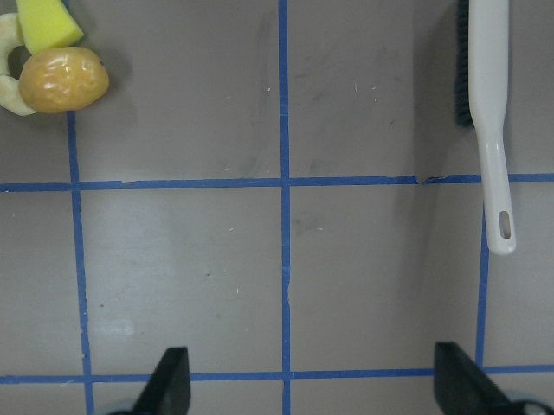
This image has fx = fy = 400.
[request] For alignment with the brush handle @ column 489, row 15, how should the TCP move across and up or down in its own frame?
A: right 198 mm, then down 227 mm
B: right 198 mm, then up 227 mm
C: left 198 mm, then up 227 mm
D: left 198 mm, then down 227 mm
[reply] B: right 198 mm, then up 227 mm
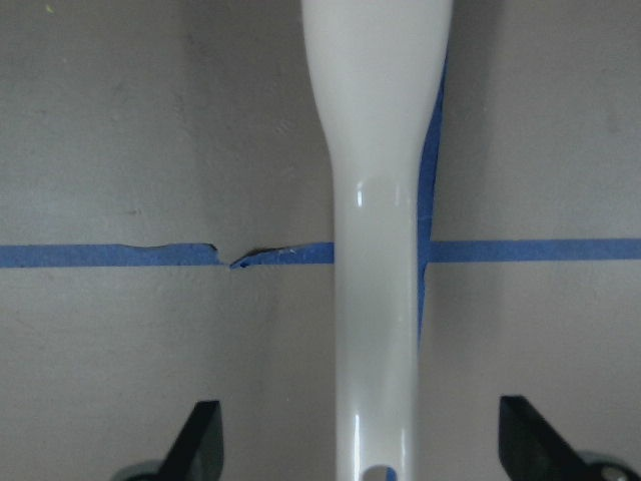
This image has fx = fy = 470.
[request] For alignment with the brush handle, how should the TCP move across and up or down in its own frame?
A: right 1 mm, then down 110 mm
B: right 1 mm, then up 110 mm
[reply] B: right 1 mm, then up 110 mm
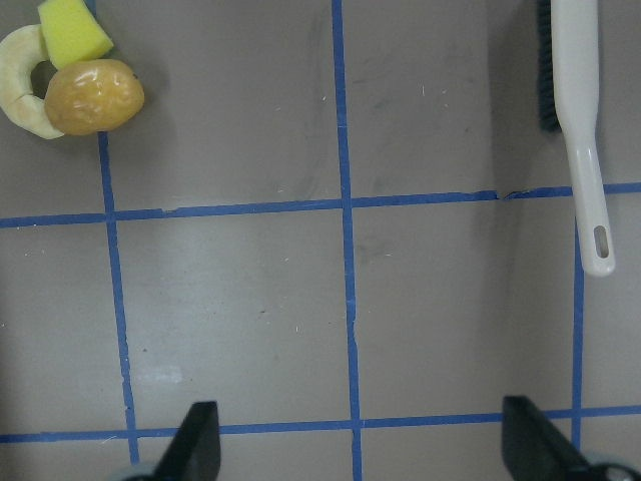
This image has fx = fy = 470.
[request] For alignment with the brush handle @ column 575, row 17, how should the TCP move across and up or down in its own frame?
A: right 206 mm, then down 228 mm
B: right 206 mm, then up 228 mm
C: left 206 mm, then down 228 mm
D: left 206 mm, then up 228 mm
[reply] B: right 206 mm, then up 228 mm
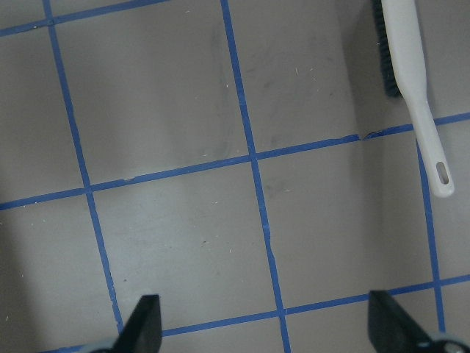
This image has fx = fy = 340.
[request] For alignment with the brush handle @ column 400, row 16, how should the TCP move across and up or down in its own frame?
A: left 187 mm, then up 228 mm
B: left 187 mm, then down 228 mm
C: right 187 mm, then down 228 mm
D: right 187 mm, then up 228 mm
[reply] D: right 187 mm, then up 228 mm
